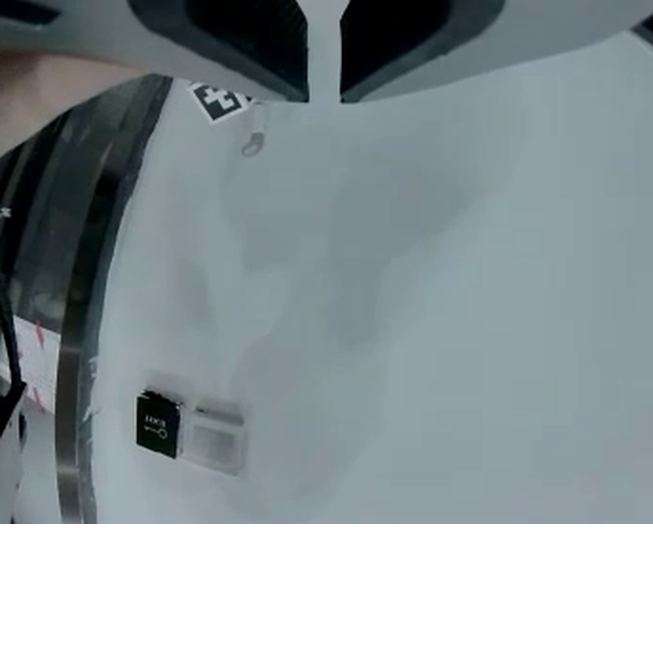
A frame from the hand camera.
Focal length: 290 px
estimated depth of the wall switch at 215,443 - 371mm
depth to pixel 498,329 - 340mm
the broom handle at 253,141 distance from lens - 460mm
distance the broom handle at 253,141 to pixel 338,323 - 334mm
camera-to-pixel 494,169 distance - 379mm
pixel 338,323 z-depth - 380mm
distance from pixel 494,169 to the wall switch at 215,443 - 575mm
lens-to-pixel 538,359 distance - 320mm
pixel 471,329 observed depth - 348mm
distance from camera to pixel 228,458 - 363mm
